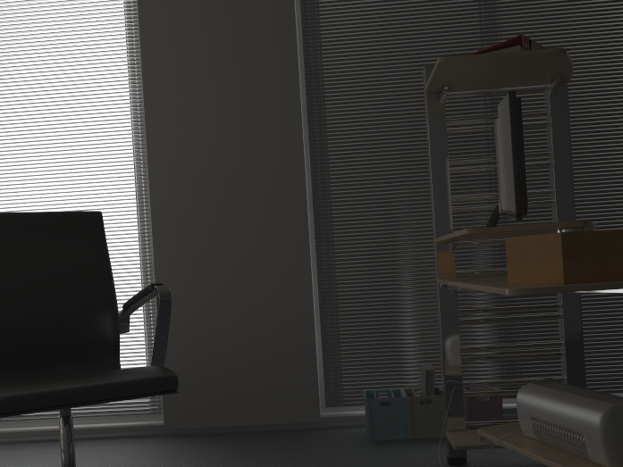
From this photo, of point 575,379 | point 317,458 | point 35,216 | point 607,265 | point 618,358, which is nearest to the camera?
point 607,265

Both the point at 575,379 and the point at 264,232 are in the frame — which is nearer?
the point at 575,379

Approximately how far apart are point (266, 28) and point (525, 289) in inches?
106

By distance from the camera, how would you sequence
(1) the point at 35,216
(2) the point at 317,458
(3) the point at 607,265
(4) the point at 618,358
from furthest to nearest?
(4) the point at 618,358 → (2) the point at 317,458 → (1) the point at 35,216 → (3) the point at 607,265

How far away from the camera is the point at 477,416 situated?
3599 millimetres

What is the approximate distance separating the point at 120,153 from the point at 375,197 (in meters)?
1.39

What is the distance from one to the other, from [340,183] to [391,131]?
366 mm

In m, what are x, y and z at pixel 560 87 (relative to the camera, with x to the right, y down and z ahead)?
(0.96, -0.56, 3.12)

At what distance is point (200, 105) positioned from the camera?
4.05 metres

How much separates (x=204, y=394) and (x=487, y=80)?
2082 millimetres

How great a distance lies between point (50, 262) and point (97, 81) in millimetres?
1980

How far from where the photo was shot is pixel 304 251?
3995 mm

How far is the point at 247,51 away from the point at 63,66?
97cm

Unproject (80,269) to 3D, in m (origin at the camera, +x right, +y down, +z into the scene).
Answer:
(-0.76, 0.12, 2.57)

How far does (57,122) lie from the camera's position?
427cm

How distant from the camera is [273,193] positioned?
401cm

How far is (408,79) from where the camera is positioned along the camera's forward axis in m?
4.08

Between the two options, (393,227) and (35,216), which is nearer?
(35,216)

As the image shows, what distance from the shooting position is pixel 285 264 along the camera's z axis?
13.1ft

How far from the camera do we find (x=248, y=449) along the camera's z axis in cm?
355

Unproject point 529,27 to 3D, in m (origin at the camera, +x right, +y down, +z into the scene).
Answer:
(1.09, -1.03, 4.07)

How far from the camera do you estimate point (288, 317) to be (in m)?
3.98

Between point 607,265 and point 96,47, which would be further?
point 96,47
